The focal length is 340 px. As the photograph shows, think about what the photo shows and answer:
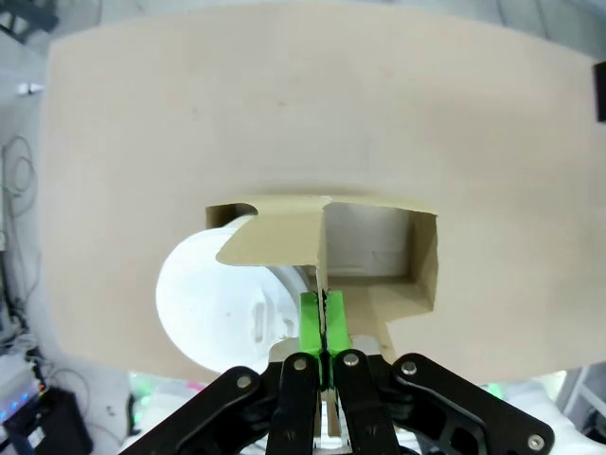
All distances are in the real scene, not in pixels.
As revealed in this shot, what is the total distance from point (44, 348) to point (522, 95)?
2546 mm

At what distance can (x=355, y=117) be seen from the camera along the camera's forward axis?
45.5cm

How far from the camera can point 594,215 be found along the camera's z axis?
0.45 m

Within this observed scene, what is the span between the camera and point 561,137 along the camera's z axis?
1.423 ft

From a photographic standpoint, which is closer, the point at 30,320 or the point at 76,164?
the point at 76,164

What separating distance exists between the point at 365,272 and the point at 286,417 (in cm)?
41.3

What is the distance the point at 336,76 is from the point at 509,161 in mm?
289

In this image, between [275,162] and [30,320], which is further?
[30,320]

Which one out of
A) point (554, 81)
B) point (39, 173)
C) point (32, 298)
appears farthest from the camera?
point (32, 298)

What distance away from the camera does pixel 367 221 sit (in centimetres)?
47.5

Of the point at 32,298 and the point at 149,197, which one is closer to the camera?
the point at 149,197

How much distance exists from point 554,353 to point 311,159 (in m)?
0.56

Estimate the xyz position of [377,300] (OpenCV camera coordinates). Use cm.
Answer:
(9.3, 8.5, 41.5)

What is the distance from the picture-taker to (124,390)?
1.68 m

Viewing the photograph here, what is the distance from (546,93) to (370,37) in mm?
304

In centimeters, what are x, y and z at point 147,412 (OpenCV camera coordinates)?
(-32.1, 37.2, 59.0)

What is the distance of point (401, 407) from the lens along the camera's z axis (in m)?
0.09

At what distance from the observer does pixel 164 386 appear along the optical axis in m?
0.67

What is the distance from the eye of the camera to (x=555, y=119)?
43.0 centimetres

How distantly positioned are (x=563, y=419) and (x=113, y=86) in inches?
45.19

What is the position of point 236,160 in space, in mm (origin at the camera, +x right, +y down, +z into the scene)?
(-94, -102, 473)

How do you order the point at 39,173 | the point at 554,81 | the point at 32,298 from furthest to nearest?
the point at 32,298 > the point at 39,173 > the point at 554,81

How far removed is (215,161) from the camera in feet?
1.56
